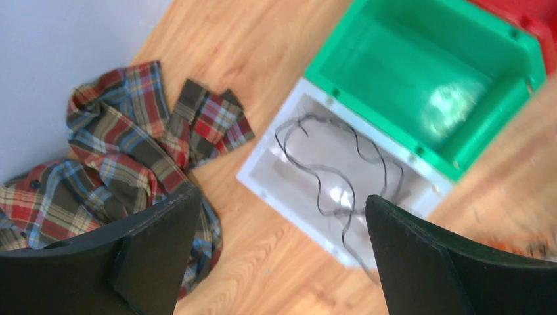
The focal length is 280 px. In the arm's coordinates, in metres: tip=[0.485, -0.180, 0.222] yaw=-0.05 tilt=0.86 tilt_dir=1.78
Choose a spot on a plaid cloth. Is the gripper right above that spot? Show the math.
Plaid cloth: pixel (138, 144)
Going straight down, the gripper lands at: (331, 168)
Gap right in the picture ≈ -0.257 m
Gap up in the picture ≈ 0.023 m
Picture right, in the arm's axes = (cos(yaw), sin(yaw)) = (cos(-0.05), sin(-0.05)) = (0.999, -0.050)
Picture up, in the arm's axes = (-sin(yaw), cos(yaw)) = (0.050, 0.999)
Move = gap right · picture right + gap up · picture up = -0.257 · (0.999, -0.050) + 0.023 · (0.050, 0.999) = (-0.256, 0.036) m
Target = tip + move = (0.485, -0.180) + (-0.256, 0.036) = (0.229, -0.144) m
Length of the move = √((-0.256)² + 0.036²) = 0.259 m
Lined up (within 0.02 m)? 0.259 ≥ 0.02, so no
